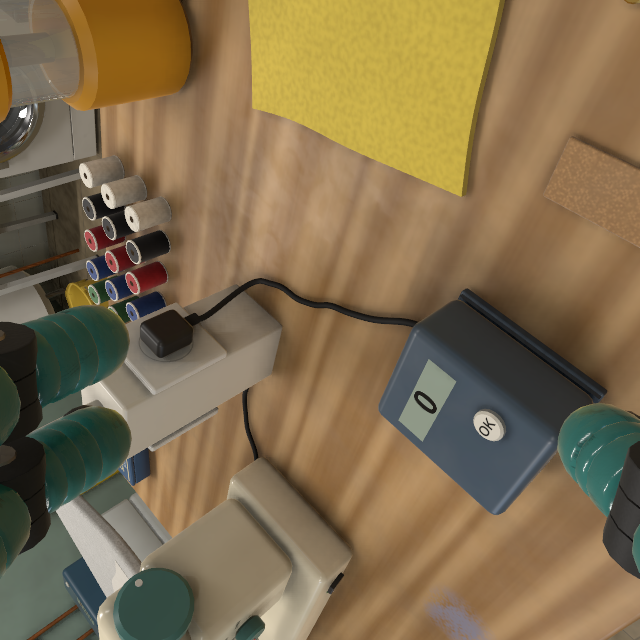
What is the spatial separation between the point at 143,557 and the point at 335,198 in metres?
2.118

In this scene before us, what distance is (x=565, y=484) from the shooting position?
45.9 cm

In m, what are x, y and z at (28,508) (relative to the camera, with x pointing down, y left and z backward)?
(0.033, 0.051, -0.107)

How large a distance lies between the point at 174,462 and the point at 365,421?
0.534m

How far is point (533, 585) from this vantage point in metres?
0.526

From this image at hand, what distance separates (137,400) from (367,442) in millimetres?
231

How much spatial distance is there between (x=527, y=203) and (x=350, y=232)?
16.5 centimetres

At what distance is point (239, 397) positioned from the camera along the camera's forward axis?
0.773 metres

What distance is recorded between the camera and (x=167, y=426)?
59.4 centimetres

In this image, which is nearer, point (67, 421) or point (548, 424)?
point (67, 421)

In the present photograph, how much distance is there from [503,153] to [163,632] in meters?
0.538

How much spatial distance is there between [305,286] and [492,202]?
0.227 metres

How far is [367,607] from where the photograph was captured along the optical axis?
75.1 cm

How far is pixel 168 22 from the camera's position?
0.535m

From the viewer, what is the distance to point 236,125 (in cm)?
56.7

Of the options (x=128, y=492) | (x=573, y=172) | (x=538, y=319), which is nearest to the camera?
(x=573, y=172)

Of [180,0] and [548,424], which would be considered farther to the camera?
[180,0]

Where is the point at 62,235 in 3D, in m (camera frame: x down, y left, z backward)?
(-0.444, 1.352, -3.175)

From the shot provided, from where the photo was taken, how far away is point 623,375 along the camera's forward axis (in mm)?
391

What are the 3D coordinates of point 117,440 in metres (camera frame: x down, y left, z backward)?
(0.025, 0.042, -0.125)

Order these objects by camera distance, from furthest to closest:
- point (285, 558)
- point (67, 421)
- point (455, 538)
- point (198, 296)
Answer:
point (198, 296) > point (285, 558) > point (455, 538) > point (67, 421)

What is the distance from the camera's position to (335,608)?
0.814m
